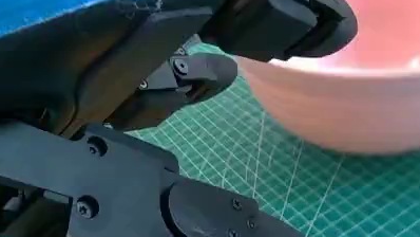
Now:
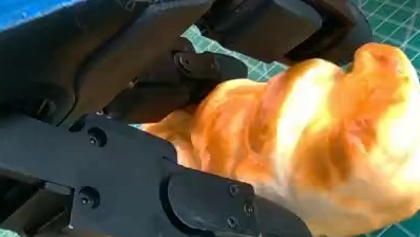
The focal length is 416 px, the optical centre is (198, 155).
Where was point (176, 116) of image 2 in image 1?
hidden
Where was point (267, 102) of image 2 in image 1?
hidden
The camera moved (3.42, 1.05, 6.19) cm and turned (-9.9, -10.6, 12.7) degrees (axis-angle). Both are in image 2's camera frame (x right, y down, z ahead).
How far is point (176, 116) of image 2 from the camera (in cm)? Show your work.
In image 1: hidden, so can't triangulate
Depth ≈ 13.7 cm
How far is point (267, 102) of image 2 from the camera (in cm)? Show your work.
In image 1: hidden, so can't triangulate
Depth ≈ 12.3 cm
